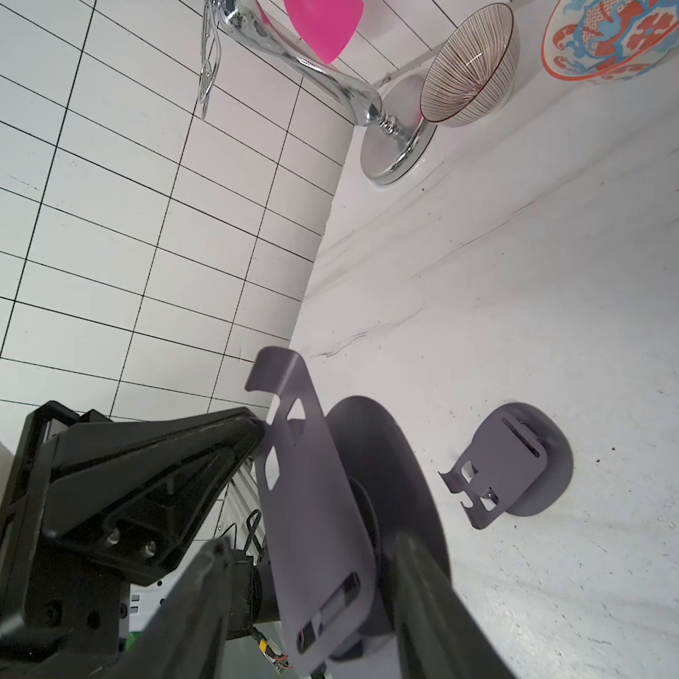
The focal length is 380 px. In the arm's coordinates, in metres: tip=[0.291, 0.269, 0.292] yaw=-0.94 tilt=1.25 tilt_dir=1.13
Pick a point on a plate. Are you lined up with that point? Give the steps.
Plate: pixel (313, 501)
Spot straight below the gripper: (355, 560)
Gap right in the picture ≈ -0.020 m
Gap up in the picture ≈ 0.016 m
Picture right, in the arm's axes = (cos(yaw), sin(yaw)) = (cos(-0.94), sin(-0.94)) = (0.590, -0.808)
Picture up, in the arm's axes = (-sin(yaw), cos(yaw)) = (0.808, 0.590)
Move = gap right × picture right + gap up × picture up = -0.020 × (0.590, -0.808) + 0.016 × (0.808, 0.590) = (0.001, 0.026) m
New position = tip + move = (0.291, 0.269) + (0.001, 0.026) = (0.292, 0.295) m
Distance to move = √(0.001² + 0.026²) = 0.026 m
Lined up (within 0.02 m)? 0.026 ≥ 0.02, so no
